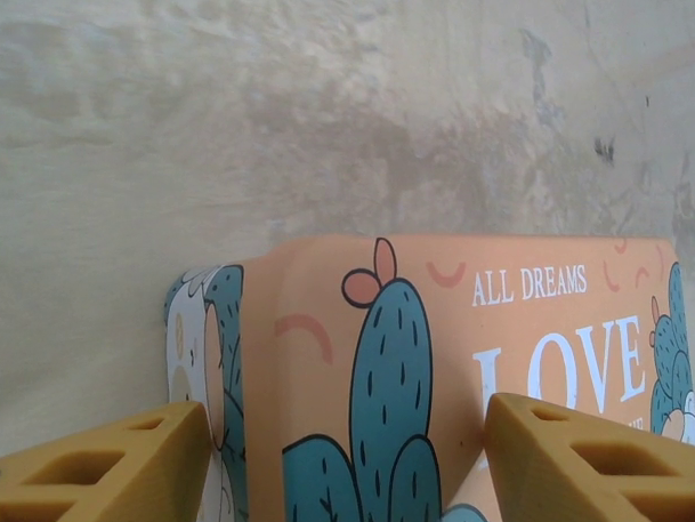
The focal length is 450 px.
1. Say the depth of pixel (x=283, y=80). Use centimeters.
~15.6 centimeters
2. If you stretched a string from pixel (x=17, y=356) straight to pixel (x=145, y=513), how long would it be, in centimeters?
~6.4 centimeters
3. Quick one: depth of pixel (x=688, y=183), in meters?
~0.408 meters
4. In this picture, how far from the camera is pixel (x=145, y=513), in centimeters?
~6.7 centimeters
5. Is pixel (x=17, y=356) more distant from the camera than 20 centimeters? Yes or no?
No
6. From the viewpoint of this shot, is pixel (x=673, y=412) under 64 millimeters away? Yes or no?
No
